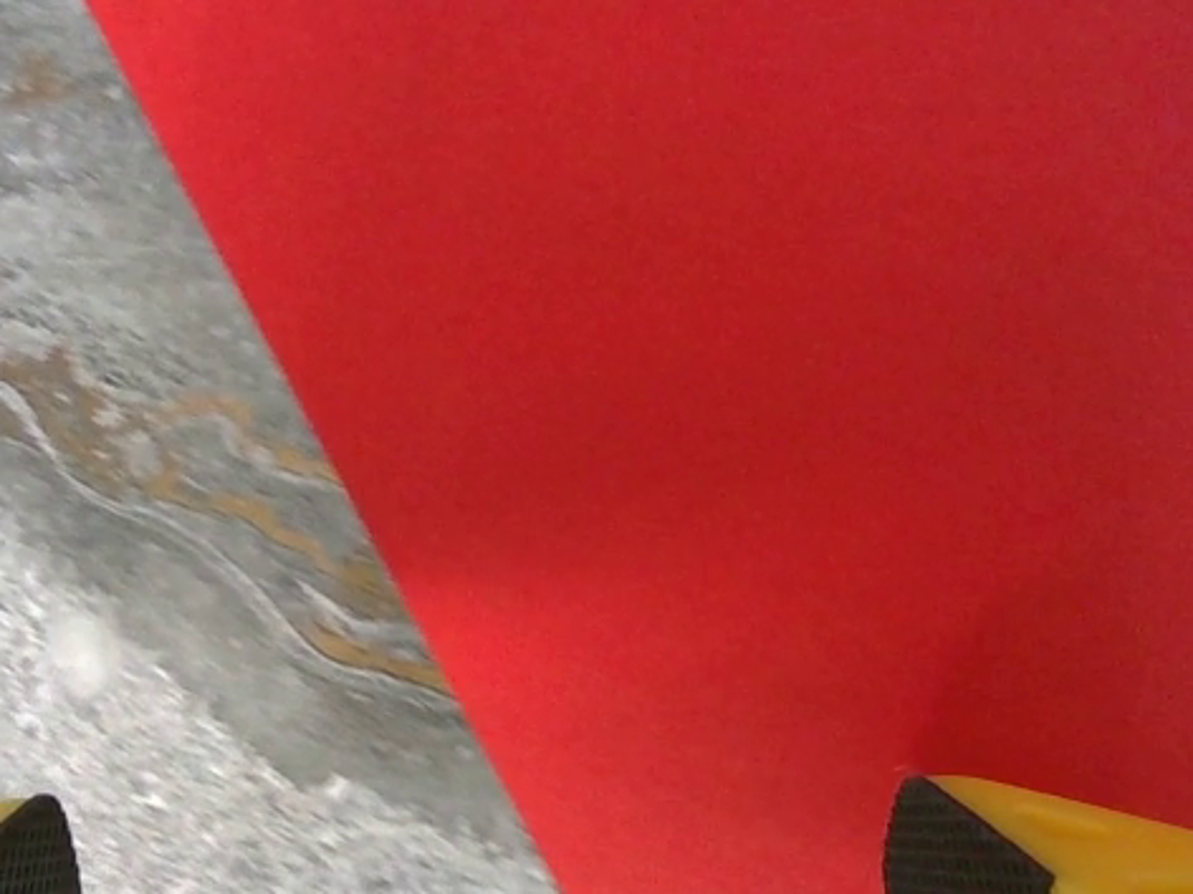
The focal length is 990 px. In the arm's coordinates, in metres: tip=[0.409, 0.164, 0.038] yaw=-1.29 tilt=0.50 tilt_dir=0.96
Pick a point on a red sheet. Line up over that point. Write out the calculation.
Red sheet: at (749, 251)
Where the gripper would land: (538, 755)
Offset right in the picture ≈ 0.023 m
Offset up in the picture ≈ 0.056 m
Picture right, in the arm's axes = (cos(yaw), sin(yaw)) = (cos(-1.29), sin(-1.29)) = (0.277, -0.961)
Picture up, in the arm's axes = (-sin(yaw), cos(yaw)) = (0.961, 0.277)
Move = offset right * picture right + offset up * picture up = 0.023 * (0.277, -0.961) + 0.056 * (0.961, 0.277) = (0.060, -0.007) m
Target = tip + move = (0.409, 0.164) + (0.060, -0.007) = (0.469, 0.157) m
Length of the move = sqrt(0.060^2 + (-0.007)^2) = 0.060 m
Lined up before moving (within 0.02 m)? 0.060 >= 0.02, so no
